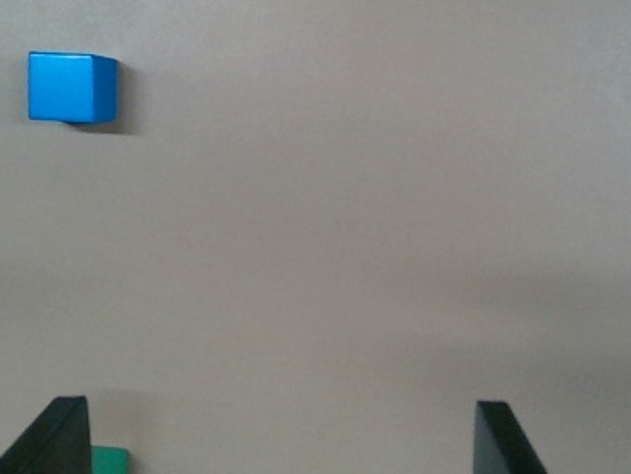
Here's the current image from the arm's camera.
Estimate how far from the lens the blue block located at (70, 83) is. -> 19.0 inches
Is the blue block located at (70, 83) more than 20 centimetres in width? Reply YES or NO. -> NO
